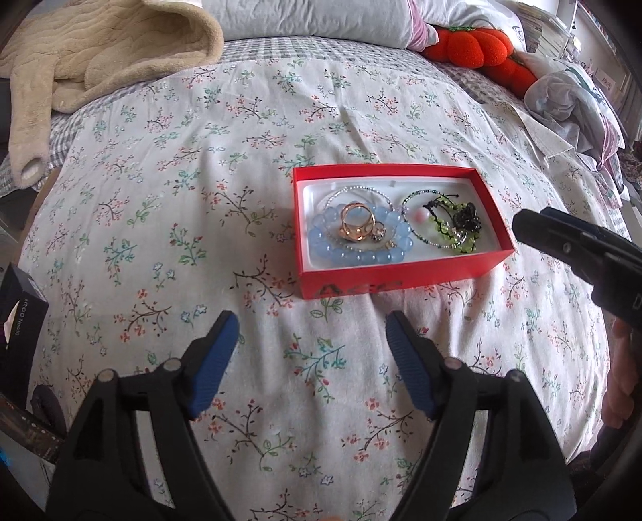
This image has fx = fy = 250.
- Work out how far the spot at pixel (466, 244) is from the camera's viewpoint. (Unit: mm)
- Close to 173 mm.
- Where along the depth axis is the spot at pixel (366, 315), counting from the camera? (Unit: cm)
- Roughly 19 cm from the viewpoint.
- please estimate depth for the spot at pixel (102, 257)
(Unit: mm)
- The spot at pixel (102, 257) sits about 194 mm away.
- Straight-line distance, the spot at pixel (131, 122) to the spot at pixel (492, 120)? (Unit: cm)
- Roughly 73 cm in a straight line.
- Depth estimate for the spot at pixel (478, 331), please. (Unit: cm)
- Somewhere near 18 cm.
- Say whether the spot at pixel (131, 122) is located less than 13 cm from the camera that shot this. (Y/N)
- N
